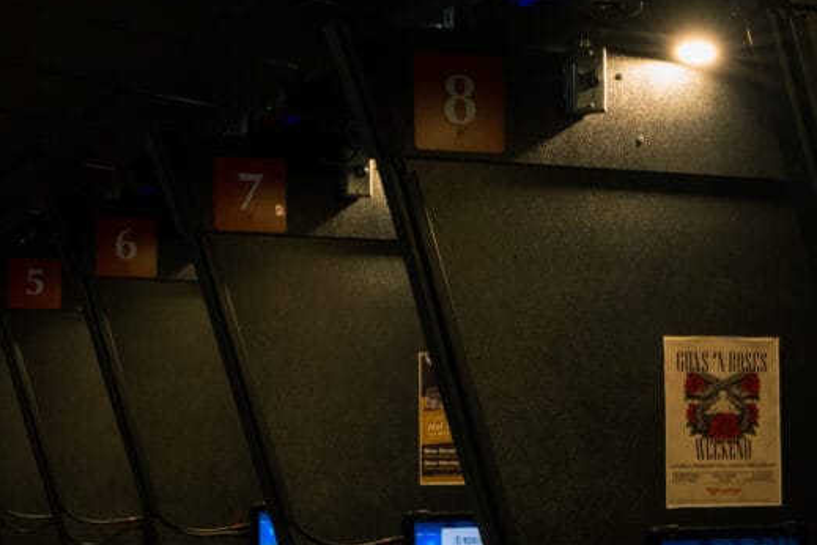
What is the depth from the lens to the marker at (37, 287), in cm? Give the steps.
Edge pixels: (7, 283), (62, 283)
True size across the view: about 17.1 cm
Size in the image = 62 - 7 = 55 px
Focal length: about 2150 px
Depth = focal length * true size / size in the image = 2150 * 17.1 / 55 = 668.5 cm
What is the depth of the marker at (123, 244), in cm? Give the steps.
Edge pixels: (95, 244), (158, 244)
True size across the view: about 16.3 cm
Size in the image = 158 - 95 = 63 px
Depth = focal length * true size / size in the image = 2150 * 16.3 / 63 = 556.3 cm
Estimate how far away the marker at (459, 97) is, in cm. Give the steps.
Edge pixels: (459, 54), (459, 153)
True size across the view: about 15.5 cm
Size in the image = 153 - 54 = 99 px
Depth = focal length * true size / size in the image = 2150 * 15.5 / 99 = 336.6 cm
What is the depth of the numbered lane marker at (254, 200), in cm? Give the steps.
Edge pixels: (249, 158), (249, 233)
True size across the view: about 15.5 cm
Size in the image = 233 - 158 = 75 px
Depth = focal length * true size / size in the image = 2150 * 15.5 / 75 = 444.3 cm
